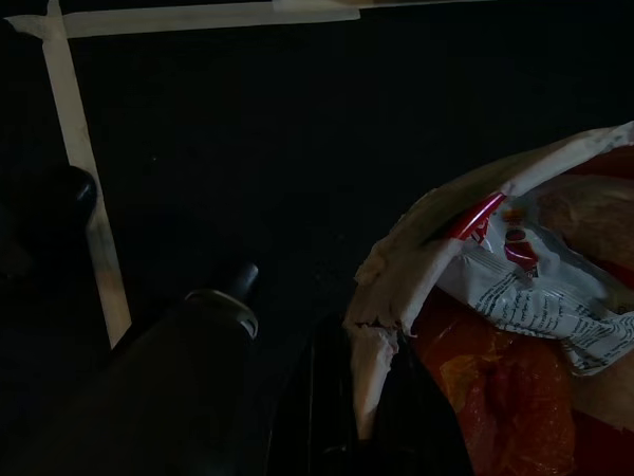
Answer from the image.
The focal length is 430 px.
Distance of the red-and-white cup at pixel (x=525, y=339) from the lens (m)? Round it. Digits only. 0.14
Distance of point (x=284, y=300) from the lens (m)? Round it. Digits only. 0.69
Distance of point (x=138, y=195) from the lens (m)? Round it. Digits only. 0.64
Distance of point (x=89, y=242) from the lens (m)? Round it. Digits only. 0.63
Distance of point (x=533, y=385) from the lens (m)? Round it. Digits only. 0.14
